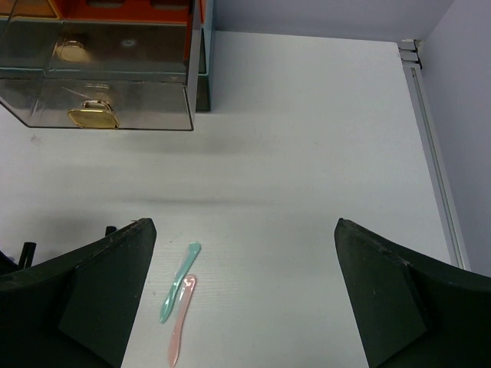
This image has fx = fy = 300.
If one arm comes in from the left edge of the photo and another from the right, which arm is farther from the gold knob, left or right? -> Right
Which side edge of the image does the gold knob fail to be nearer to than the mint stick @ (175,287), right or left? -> Right
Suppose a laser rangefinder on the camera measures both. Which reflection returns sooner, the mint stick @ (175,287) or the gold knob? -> The gold knob
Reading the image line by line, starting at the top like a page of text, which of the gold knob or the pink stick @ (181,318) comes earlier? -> The gold knob
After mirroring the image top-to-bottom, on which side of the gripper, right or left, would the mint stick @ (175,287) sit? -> Left
